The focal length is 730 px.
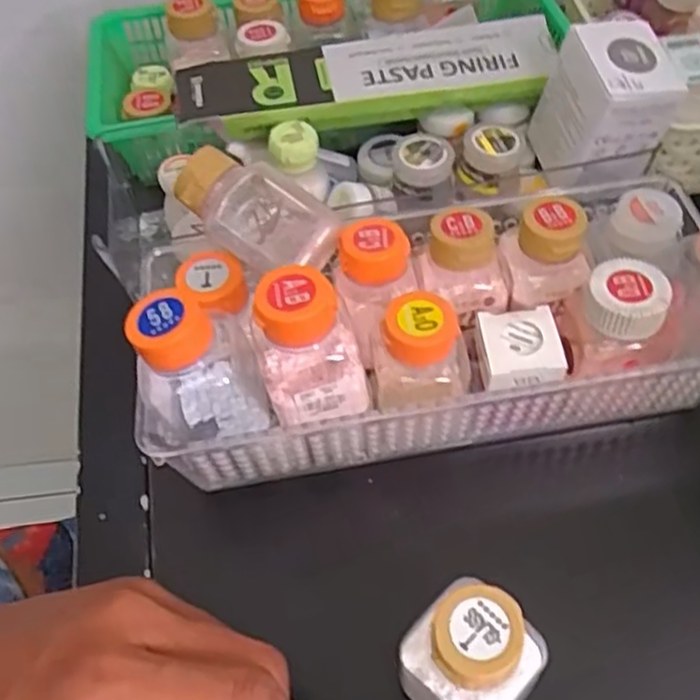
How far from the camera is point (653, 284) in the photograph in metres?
0.308

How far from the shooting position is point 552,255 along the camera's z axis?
330 mm

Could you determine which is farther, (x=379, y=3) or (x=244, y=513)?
(x=379, y=3)

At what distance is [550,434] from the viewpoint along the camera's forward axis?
13.82 inches

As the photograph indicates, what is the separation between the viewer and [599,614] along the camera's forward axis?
1.680 feet

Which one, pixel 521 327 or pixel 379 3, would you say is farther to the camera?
pixel 379 3

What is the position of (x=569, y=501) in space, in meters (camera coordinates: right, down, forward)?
(0.108, 0.074, 0.357)

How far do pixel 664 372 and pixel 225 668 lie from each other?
0.203 metres

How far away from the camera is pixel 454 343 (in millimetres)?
311

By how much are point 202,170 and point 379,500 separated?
174 mm

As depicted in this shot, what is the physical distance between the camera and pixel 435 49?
392 mm

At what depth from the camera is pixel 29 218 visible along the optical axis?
689 millimetres

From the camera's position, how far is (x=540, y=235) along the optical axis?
0.327m

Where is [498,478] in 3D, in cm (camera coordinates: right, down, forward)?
(7.2, 6.2, 35.4)

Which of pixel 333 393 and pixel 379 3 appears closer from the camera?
pixel 333 393

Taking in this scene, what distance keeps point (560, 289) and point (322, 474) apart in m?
0.143

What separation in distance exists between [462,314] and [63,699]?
21.9cm

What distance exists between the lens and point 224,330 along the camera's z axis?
1.052 ft

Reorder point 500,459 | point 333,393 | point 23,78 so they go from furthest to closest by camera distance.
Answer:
1. point 23,78
2. point 500,459
3. point 333,393

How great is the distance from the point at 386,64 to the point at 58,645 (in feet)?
1.009

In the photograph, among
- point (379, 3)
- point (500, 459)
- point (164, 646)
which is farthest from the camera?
point (379, 3)

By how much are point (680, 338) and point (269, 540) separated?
8.62 inches

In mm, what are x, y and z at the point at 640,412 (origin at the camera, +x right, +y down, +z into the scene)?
(138, 30, 342)
